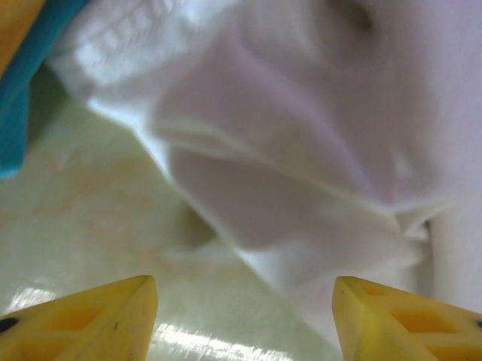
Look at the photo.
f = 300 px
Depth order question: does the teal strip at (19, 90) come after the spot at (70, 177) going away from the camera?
no
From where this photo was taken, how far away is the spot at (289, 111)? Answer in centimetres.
The depth is 8.2 centimetres.
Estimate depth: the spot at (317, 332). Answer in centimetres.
The spot at (317, 332) sits about 11.9 centimetres away.
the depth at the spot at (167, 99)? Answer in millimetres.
75 millimetres from the camera.
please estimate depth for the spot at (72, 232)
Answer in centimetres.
The spot at (72, 232) sits about 9.1 centimetres away.
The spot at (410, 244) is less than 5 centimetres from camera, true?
no
